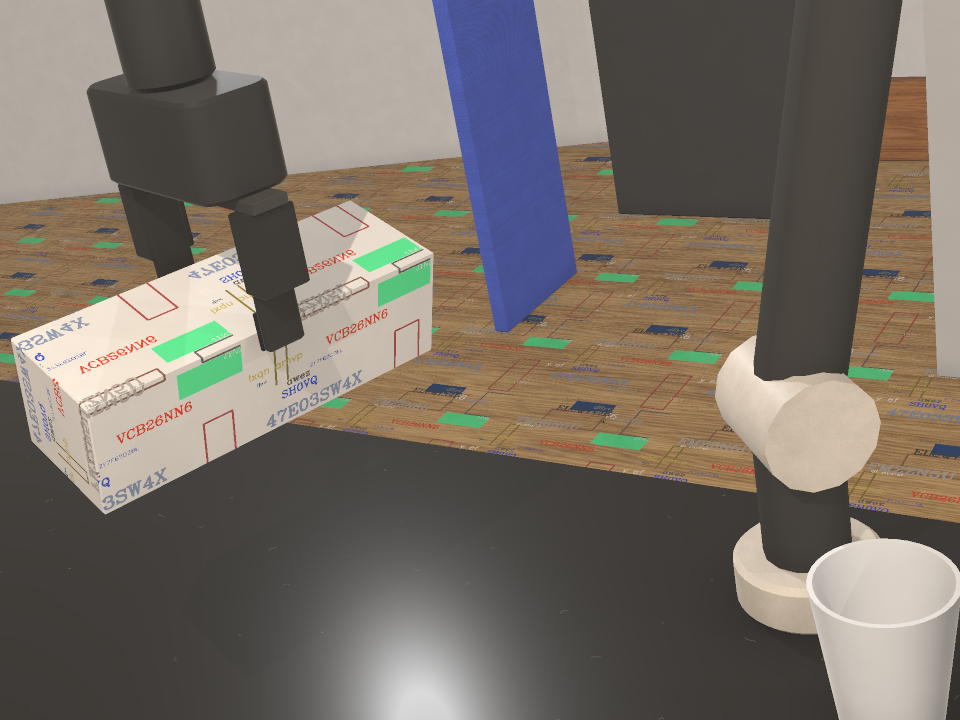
So is the cup seen at (886, 653) further from the camera than 0.5 metres, would you say?
Yes

ok so the box seen at (206, 364) and the point at (856, 487), which one is further away from the camera in this shot
The point at (856, 487).

please estimate depth for the point at (813, 633)
It's 0.833 metres away.

Not the pixel distance, the real one: how far is the point at (158, 448) from the box seen at (206, 364)?
0.048 metres

Could you estimate how far the point at (76, 189) is from the camera?
Estimated at 4.821 metres.

Please give distance of the cup seen at (886, 653) from the point at (856, 487).
Approximately 1.670 metres.

